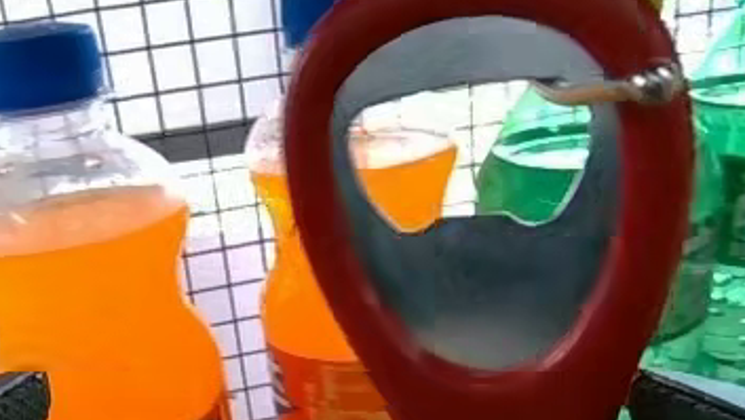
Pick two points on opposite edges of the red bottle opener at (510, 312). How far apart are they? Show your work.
Actual size ≈ 3.6 cm
Edges: (312, 272), (649, 341)
Size in pixels = √((649 − 312)² + (341 − 272)²) = 344 px
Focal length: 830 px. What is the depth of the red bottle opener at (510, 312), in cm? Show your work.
Distance from the camera = focal length × actual size ÷ size in pixels = 830 × 3.6 ÷ 344 = 8.7 cm
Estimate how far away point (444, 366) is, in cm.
9.0
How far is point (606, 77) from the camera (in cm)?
7.6
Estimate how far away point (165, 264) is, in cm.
20.3
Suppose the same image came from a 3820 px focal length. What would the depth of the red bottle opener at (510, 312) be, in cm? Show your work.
Distance from the camera = focal length × actual size ÷ size in pixels = 3820 × 3.6 ÷ 344 = 40.0 cm
